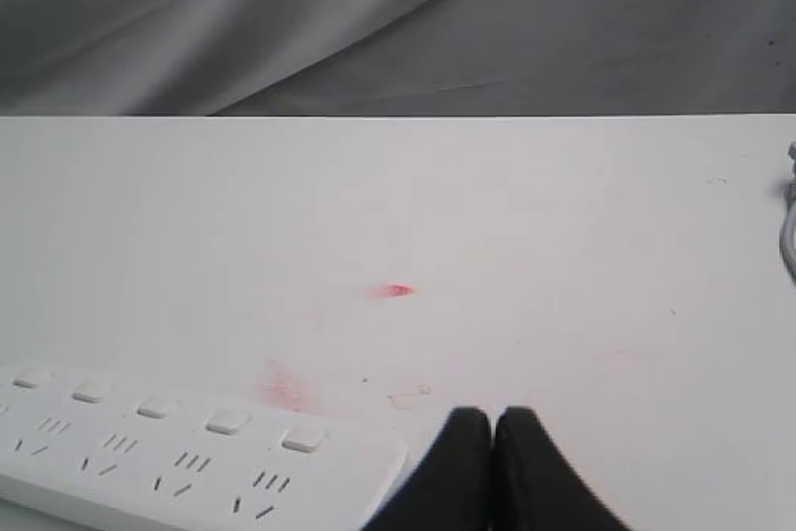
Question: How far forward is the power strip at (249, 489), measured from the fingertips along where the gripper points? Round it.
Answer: 0.16 meters

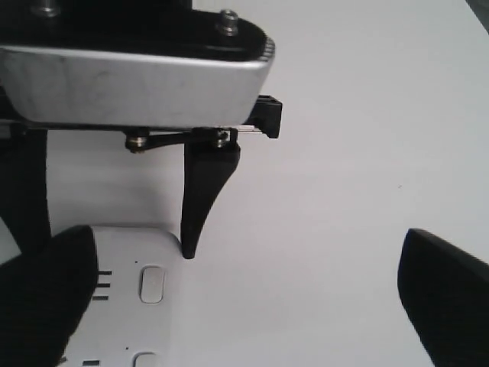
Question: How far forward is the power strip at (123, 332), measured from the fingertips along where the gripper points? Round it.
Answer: 0.05 meters

